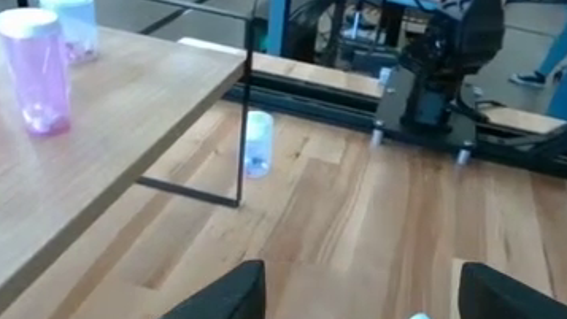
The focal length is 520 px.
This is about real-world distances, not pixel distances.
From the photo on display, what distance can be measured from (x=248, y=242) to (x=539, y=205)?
319 millimetres

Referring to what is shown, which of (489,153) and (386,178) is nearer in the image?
(386,178)

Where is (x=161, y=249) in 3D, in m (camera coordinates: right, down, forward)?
(-0.100, 0.075, 0.428)

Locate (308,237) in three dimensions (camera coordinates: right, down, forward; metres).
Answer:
(0.023, 0.070, 0.458)

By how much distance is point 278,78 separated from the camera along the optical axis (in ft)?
2.301

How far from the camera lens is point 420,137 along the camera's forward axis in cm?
60.5

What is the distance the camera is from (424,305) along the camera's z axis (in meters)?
0.397

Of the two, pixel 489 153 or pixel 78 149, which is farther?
pixel 489 153

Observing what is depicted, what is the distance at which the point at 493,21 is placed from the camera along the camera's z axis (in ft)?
1.765

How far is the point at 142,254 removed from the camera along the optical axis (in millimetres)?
423

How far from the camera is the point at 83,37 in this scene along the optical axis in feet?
1.235

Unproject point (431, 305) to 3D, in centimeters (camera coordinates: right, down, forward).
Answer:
(11.9, 11.7, 39.8)

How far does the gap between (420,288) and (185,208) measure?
222 mm

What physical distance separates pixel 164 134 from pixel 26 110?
0.232 feet

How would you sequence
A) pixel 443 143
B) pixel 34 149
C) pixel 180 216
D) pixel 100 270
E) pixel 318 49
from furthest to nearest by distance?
pixel 318 49
pixel 443 143
pixel 180 216
pixel 100 270
pixel 34 149

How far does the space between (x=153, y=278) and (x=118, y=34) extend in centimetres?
19.6

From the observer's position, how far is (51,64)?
0.901 feet

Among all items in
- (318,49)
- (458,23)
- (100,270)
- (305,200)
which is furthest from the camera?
(318,49)

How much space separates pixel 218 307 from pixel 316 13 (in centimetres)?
237.2

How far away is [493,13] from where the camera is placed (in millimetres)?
533

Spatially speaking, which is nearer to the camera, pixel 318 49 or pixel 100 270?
pixel 100 270

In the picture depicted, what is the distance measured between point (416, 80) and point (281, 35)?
1153 millimetres

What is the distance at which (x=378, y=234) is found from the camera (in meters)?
0.470
